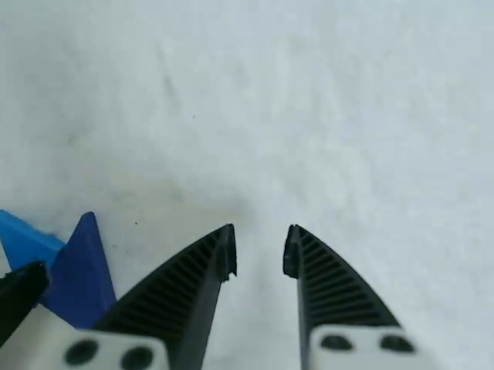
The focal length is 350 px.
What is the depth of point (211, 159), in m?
0.150
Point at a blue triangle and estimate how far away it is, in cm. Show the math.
Position in the image: (79, 296)
Opposite edges: (58, 254), (113, 288)
Span in the image = √((113 − 58)² + (288 − 254)²) = 65 px
Actual span ≈ 2.8 cm
Distance from the camera = focal length × actual span / span in the image = 350 × 2.8 / 65 = 15.1 cm
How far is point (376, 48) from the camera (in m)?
0.140
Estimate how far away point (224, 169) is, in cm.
15.0
